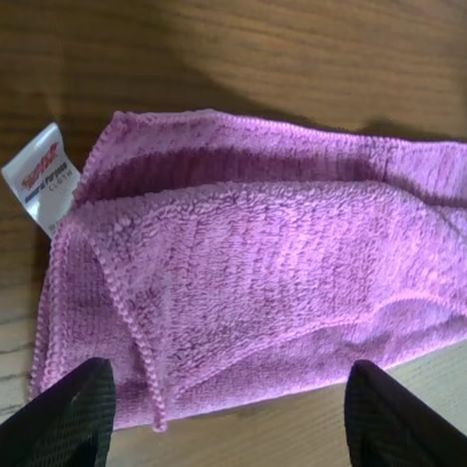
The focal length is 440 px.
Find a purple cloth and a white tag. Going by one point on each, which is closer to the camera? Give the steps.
Purple cloth: at (271, 246), depth ≈ 16.8 cm
White tag: at (40, 174), depth ≈ 13.8 cm
Compare the depths: 13.8 < 16.8
Closer: white tag
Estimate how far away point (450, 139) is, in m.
0.256
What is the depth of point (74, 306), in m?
0.139
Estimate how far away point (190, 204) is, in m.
0.145
